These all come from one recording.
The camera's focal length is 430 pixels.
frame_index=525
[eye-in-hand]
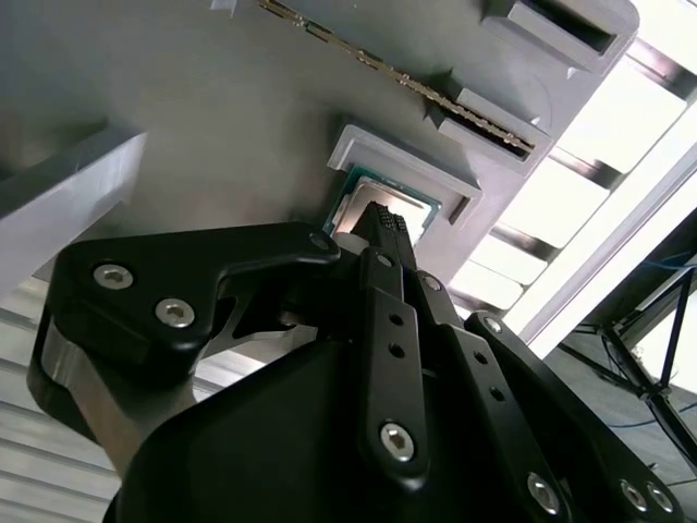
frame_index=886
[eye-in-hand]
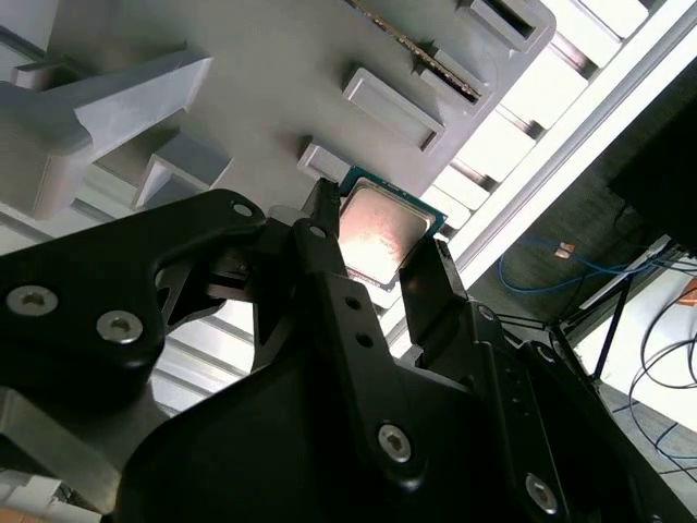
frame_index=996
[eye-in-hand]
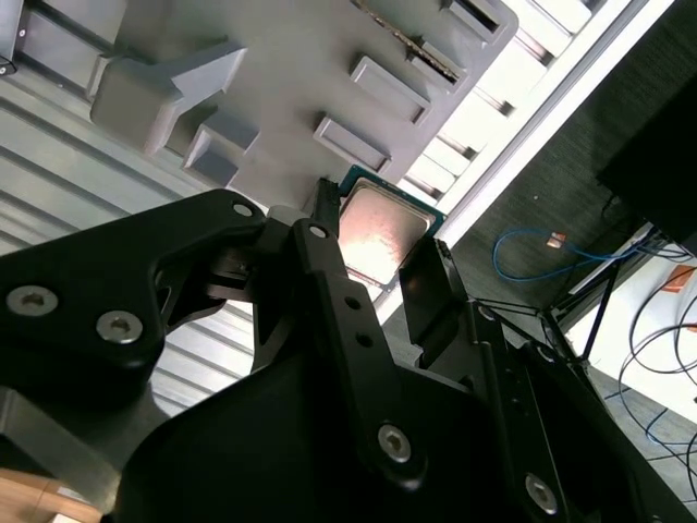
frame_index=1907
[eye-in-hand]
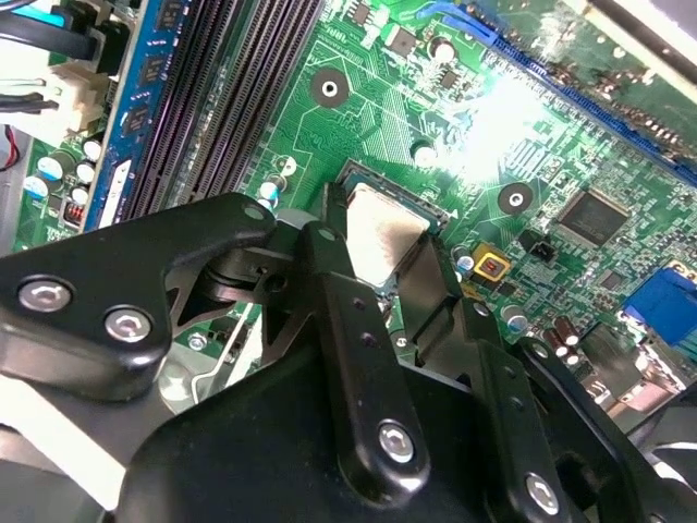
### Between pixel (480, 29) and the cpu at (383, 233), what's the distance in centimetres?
About 7.1 centimetres

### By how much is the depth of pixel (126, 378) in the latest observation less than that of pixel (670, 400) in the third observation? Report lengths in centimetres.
145.3 centimetres

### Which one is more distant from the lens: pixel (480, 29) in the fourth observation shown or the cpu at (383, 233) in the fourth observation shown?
The cpu at (383, 233) in the fourth observation shown

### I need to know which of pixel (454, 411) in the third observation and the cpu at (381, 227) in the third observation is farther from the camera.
The cpu at (381, 227) in the third observation

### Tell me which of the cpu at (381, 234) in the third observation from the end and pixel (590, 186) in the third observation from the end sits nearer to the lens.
The cpu at (381, 234) in the third observation from the end

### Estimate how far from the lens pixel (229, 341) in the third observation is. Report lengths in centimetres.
About 43.7 centimetres

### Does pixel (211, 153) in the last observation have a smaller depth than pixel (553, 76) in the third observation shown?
Yes

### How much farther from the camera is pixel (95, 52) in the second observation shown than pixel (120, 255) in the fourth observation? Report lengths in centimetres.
15.5 centimetres

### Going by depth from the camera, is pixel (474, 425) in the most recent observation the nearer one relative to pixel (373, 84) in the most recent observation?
Yes

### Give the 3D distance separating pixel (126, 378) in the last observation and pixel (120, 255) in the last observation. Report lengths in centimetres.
About 2.4 centimetres

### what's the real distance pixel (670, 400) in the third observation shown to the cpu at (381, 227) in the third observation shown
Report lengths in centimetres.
About 184.7 centimetres

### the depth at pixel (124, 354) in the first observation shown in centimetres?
About 6.9 centimetres

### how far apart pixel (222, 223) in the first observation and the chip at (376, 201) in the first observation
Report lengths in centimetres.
About 7.0 centimetres

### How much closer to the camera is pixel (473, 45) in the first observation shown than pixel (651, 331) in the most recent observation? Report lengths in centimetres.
3.1 centimetres

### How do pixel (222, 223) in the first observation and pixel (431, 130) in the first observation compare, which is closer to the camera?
Pixel (431, 130) in the first observation

